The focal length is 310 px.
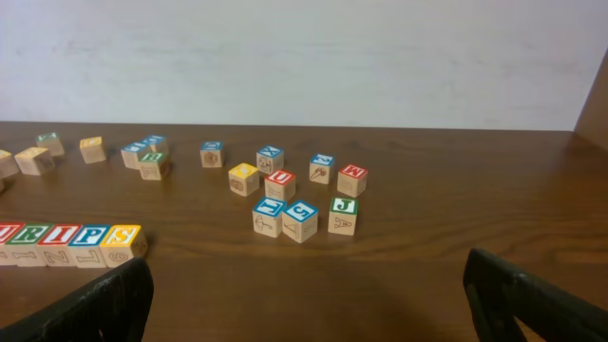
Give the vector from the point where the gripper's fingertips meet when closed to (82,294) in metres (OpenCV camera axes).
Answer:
(-0.050, -0.006, -0.025)

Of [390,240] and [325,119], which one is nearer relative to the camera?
[390,240]

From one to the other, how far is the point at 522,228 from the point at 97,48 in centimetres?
72.4

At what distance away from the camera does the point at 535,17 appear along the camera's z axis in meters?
0.53

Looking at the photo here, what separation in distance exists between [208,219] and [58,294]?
15.5 cm

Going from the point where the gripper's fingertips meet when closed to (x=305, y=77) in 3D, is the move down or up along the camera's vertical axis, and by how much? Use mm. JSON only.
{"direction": "up", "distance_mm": 208}

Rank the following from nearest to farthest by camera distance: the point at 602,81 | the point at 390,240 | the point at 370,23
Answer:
the point at 390,240 < the point at 370,23 < the point at 602,81

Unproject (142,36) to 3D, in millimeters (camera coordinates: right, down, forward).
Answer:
(-282, -236, 543)

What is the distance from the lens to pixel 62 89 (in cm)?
59.0

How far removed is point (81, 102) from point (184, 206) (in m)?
0.40

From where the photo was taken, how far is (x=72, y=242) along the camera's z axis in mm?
294

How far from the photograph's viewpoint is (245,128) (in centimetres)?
60.7

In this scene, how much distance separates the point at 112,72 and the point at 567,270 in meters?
0.74

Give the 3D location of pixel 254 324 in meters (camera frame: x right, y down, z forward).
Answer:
(-0.040, 0.131, 0.260)

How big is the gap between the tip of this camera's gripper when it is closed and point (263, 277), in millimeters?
222

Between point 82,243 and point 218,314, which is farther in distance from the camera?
point 82,243

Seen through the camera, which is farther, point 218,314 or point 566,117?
point 566,117

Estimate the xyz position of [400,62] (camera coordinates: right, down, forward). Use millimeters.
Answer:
(184, -198, 568)

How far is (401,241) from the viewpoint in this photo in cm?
34.8

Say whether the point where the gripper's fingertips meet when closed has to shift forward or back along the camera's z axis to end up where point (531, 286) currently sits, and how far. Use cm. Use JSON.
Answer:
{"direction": "back", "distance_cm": 2.7}

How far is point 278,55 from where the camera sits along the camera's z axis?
1.840ft

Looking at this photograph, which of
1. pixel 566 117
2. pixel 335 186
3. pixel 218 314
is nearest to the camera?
pixel 218 314

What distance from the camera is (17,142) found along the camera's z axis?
541 mm

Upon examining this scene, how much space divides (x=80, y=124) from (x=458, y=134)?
0.75m

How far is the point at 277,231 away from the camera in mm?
349

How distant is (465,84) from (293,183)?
1.367 ft

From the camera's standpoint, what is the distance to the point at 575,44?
555 millimetres
